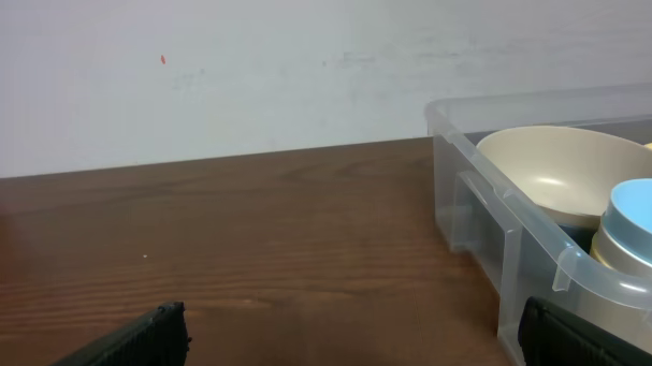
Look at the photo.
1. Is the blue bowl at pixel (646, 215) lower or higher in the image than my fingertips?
Higher.
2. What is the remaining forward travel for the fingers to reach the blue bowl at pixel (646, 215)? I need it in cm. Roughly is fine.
About 12 centimetres.
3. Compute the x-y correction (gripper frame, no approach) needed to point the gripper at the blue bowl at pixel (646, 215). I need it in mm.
Right: 187 millimetres, down: 34 millimetres.
